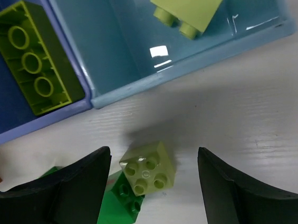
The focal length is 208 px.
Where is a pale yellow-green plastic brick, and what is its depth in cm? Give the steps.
Position in the image: (146, 169)
Opposite edges: (125, 177), (171, 162)
Size in pixels = sqrt((171 - 125)^2 + (177 - 162)^2) = 48 px
Real size ≈ 3.6 cm
Distance = focal length * real size / size in pixels = 208 * 3.6 / 48 = 15.6 cm
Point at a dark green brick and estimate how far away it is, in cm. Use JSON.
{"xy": [115, 213], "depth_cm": 15.0}
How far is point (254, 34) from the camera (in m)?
0.064
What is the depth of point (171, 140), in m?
0.160
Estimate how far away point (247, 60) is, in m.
0.135
